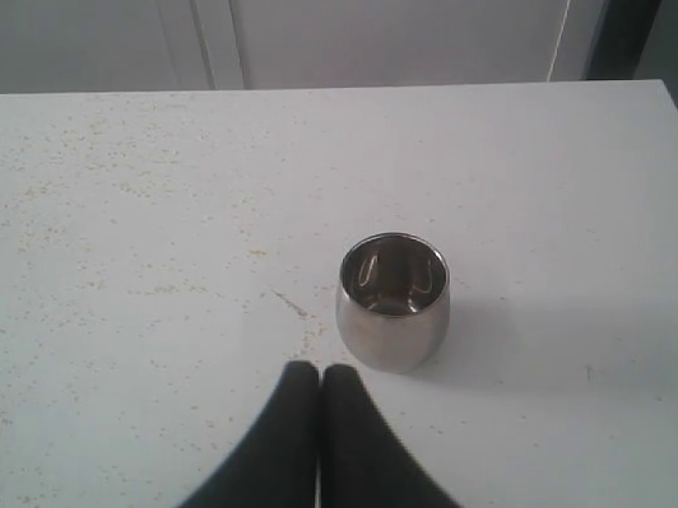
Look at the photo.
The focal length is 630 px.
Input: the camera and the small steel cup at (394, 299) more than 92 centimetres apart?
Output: no
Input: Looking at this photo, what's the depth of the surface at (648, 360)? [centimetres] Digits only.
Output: 43.8
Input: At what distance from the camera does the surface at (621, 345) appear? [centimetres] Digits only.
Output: 44.6
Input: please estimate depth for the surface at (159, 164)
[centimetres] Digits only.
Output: 60.3
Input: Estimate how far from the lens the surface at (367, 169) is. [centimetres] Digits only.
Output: 58.0
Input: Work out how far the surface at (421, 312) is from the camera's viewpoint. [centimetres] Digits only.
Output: 38.9
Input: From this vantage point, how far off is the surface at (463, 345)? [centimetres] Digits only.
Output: 45.3
